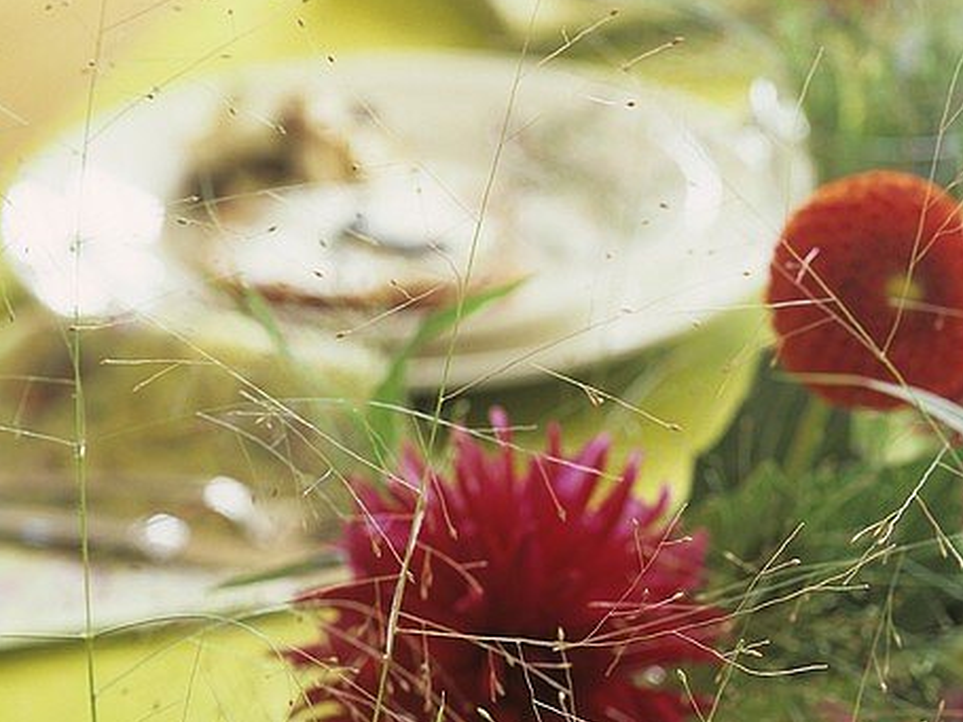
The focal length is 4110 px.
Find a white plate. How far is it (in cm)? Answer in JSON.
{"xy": [498, 170], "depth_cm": 147.7}
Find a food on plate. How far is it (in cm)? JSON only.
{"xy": [280, 153], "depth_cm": 155.4}
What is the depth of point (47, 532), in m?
1.343
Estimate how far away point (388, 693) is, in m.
0.936
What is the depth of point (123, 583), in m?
1.322
